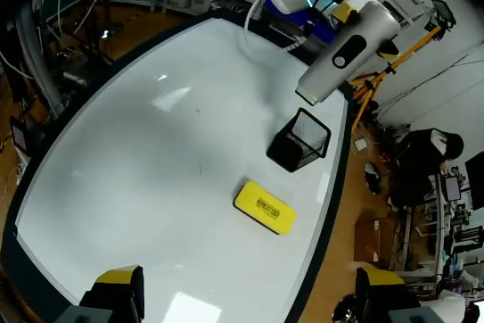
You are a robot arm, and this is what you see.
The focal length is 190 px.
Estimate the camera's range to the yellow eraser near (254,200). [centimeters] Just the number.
31.7

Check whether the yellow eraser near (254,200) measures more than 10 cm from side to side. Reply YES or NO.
NO

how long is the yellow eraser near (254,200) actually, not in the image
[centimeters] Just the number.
11.1

